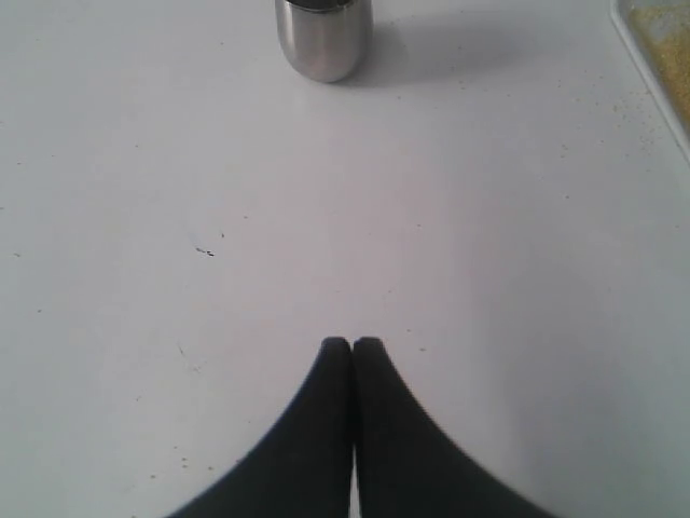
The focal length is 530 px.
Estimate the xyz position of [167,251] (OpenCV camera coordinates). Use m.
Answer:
(-0.121, 0.011, 0.366)

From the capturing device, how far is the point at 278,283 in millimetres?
353

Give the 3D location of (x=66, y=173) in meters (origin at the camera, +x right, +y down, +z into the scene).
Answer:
(-0.206, -0.046, 0.399)

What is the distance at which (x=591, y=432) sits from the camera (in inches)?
12.01

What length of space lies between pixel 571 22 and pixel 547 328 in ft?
0.92

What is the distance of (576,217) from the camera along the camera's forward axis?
371 mm

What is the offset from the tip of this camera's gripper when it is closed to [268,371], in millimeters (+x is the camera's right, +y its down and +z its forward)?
(-47, 52, 206)

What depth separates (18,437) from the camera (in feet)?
1.02

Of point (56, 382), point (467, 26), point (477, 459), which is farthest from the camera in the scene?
point (467, 26)

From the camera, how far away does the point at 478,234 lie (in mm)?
366

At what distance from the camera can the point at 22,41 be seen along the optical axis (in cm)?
46.4

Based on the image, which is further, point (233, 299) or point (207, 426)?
point (233, 299)

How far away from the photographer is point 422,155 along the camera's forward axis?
0.40 metres

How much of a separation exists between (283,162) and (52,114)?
0.19 m

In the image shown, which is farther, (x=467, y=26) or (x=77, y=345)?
(x=467, y=26)

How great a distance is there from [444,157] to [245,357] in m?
0.20

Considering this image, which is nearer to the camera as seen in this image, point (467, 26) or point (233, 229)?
point (233, 229)

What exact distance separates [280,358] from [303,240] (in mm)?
83

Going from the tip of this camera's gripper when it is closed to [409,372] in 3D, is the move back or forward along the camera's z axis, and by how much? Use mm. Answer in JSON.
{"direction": "forward", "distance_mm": 204}

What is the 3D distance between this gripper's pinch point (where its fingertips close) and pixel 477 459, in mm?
217

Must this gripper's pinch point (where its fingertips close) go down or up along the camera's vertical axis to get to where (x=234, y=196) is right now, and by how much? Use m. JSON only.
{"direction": "up", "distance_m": 0.060}

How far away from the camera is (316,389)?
0.300ft

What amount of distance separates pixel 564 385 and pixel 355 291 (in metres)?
0.14

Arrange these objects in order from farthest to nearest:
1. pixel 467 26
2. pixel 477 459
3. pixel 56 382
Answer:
pixel 467 26
pixel 56 382
pixel 477 459

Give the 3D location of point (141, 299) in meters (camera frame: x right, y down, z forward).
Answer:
(-0.132, 0.042, 0.350)

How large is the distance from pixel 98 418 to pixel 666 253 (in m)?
0.37

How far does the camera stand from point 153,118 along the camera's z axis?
0.42 meters
